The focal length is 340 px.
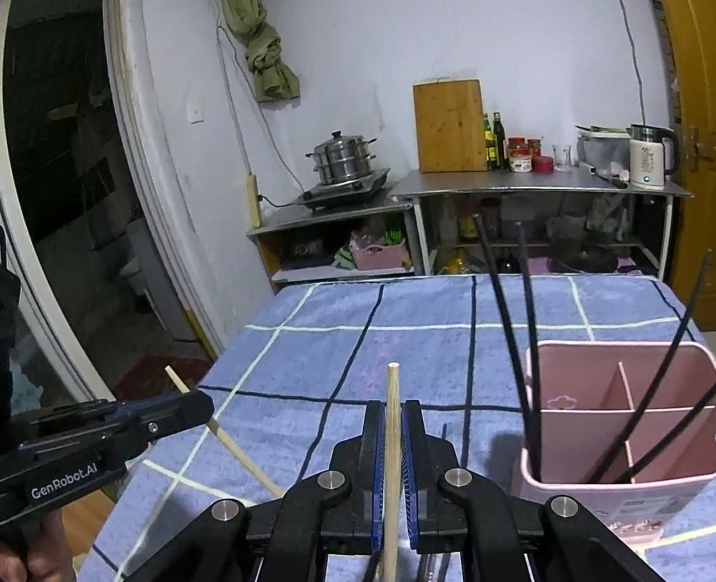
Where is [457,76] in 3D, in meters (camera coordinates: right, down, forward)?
(0.425, -0.998, 1.298)

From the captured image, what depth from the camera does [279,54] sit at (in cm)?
140.4

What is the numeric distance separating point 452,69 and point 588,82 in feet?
2.077

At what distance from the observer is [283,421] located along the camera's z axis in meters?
0.391

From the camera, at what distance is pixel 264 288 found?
1.578 m

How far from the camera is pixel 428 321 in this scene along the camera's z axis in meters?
0.503

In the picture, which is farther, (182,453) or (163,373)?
(163,373)

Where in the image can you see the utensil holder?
[664,454]

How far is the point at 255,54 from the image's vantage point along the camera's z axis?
52.27 inches

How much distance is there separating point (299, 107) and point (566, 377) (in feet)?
5.863

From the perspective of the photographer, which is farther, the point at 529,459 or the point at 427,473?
the point at 529,459

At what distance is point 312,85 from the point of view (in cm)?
151.9

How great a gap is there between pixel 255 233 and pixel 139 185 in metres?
0.568

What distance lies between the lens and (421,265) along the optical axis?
133.6 cm

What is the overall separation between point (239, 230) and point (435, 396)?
1.271 m

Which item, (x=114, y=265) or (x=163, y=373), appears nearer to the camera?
(x=163, y=373)

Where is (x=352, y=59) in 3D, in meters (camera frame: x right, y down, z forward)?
(-0.054, -1.138, 1.401)

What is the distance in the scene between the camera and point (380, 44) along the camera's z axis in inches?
52.05
